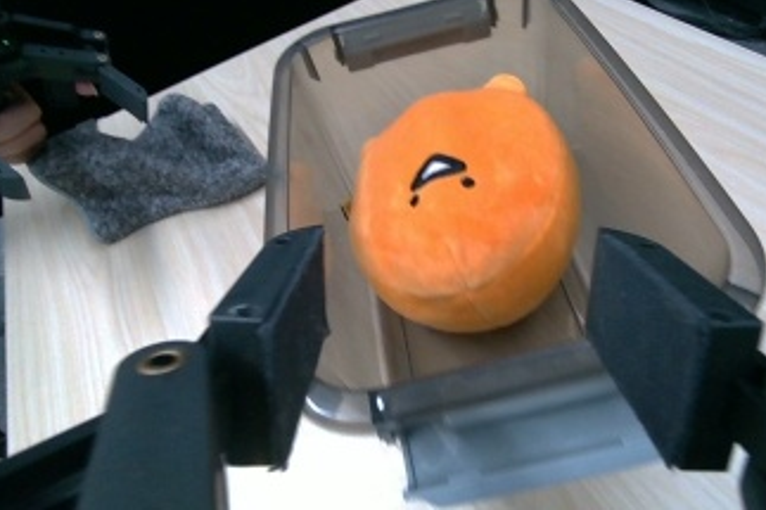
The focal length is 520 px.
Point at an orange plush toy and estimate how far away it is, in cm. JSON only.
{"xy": [466, 198], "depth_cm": 22.8}
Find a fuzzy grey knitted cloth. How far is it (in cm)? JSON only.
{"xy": [188, 167], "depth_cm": 39.7}
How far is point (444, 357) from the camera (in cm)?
29.6
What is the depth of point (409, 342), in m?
0.305
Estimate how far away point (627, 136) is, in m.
0.226
